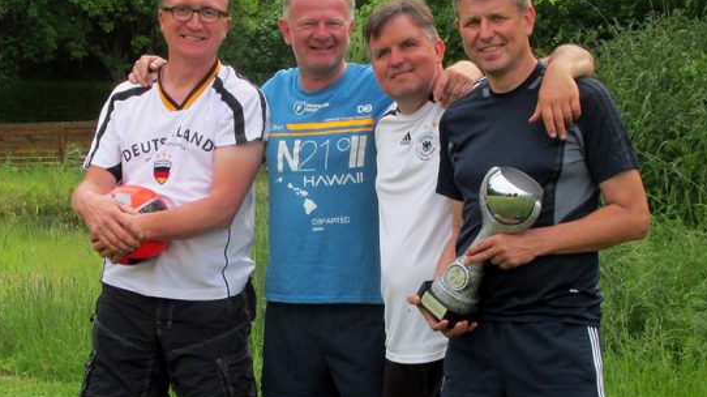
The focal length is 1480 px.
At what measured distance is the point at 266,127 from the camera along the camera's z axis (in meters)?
4.47

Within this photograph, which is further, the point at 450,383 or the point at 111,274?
the point at 111,274

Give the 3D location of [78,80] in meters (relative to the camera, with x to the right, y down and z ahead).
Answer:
(-8.65, -3.71, 47.02)

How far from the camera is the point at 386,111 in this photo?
4292mm

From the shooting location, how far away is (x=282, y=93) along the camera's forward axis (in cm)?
451

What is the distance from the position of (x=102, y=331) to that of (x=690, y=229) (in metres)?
6.68

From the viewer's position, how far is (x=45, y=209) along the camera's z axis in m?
20.8

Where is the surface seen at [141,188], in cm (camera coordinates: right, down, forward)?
(-63, -3, 441)

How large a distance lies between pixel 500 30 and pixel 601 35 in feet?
38.4

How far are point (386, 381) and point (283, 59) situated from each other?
3616cm

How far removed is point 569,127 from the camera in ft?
11.9

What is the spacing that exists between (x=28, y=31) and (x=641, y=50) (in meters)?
34.8

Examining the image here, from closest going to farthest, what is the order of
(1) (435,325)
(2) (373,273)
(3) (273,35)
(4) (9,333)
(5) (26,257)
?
(1) (435,325) < (2) (373,273) < (4) (9,333) < (5) (26,257) < (3) (273,35)

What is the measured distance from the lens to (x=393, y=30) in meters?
4.11

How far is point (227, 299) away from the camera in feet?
14.7

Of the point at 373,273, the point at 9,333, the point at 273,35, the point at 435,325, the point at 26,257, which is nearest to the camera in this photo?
the point at 435,325

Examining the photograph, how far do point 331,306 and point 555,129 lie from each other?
3.46 ft

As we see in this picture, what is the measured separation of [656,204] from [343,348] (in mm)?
6955

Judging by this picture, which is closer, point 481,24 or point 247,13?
point 481,24

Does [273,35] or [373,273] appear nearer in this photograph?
[373,273]

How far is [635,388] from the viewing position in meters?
8.13

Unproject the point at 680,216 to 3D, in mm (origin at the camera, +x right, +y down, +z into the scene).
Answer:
(2332, 125, 10503)

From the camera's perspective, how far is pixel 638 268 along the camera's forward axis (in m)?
9.35
